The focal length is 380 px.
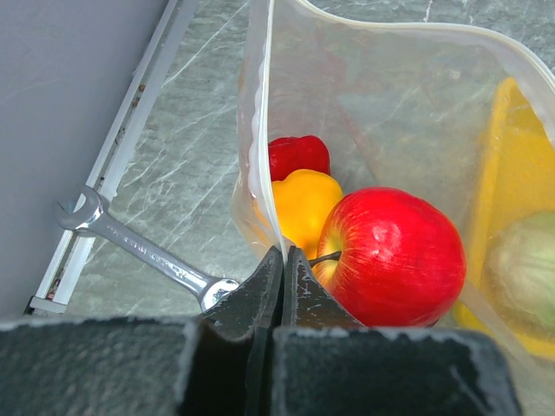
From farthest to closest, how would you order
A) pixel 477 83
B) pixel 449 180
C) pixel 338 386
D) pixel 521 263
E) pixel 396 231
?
pixel 477 83 > pixel 449 180 > pixel 521 263 > pixel 396 231 > pixel 338 386

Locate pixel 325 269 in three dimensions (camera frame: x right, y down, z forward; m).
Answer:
(0.025, 0.031, 0.188)

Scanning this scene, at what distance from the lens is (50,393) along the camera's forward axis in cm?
3.2

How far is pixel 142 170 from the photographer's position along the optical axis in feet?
1.329

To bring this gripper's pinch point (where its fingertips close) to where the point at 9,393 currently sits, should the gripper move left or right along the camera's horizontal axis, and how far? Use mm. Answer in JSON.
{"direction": "left", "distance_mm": 27}

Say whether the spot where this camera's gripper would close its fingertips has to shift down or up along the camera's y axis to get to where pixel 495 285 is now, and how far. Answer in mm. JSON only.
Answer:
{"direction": "down", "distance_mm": 47}

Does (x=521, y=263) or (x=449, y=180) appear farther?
(x=449, y=180)

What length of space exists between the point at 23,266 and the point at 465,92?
19.71 inches

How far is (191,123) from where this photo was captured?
418 mm

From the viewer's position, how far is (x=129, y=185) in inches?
15.78

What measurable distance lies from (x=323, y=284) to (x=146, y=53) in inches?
16.20

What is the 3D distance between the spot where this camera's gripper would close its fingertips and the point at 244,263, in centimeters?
22.3

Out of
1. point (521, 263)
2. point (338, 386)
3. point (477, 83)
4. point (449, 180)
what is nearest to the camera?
point (338, 386)

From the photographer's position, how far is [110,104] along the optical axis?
445 millimetres

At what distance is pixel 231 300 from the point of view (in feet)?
0.300

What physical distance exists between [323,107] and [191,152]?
15.2 cm

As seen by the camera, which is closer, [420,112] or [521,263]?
[521,263]

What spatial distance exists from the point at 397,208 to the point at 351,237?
0.027m

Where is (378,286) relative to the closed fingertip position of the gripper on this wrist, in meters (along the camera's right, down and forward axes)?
(0.042, 0.018, 0.021)

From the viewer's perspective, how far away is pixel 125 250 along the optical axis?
1.242 ft

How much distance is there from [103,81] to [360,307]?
395 mm

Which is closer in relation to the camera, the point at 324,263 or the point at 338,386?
the point at 338,386

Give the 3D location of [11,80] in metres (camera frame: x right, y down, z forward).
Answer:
(-0.224, -0.108, 0.331)

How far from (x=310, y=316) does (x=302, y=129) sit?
13.56 inches

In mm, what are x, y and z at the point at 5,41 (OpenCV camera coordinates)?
(-220, -136, 319)

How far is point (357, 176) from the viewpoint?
1.264 ft

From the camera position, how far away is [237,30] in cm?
45.3
